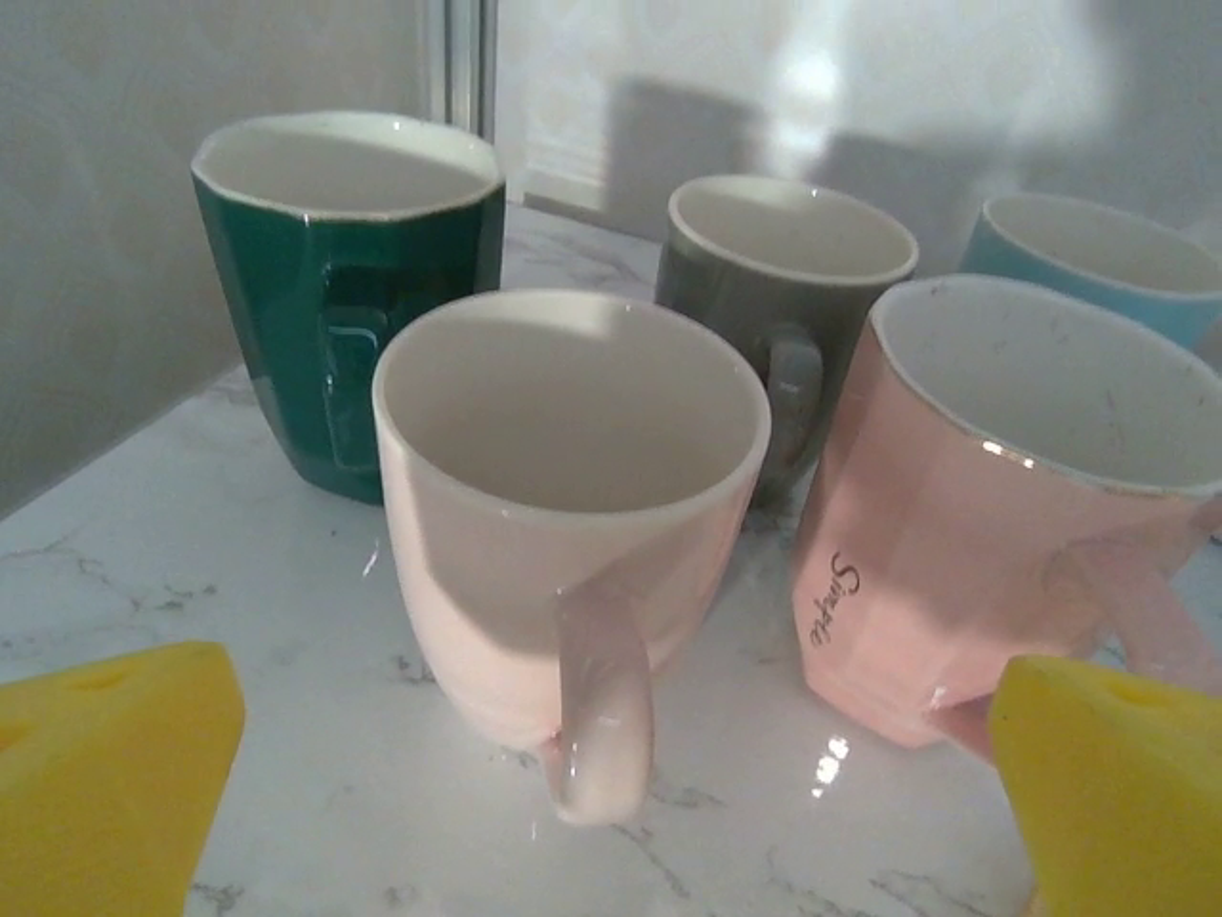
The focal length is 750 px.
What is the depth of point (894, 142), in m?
0.417
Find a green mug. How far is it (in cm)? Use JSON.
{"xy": [344, 270], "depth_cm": 19.1}
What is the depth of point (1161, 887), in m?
0.067
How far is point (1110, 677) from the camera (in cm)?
8.3
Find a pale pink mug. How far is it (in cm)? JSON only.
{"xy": [552, 516], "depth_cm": 12.5}
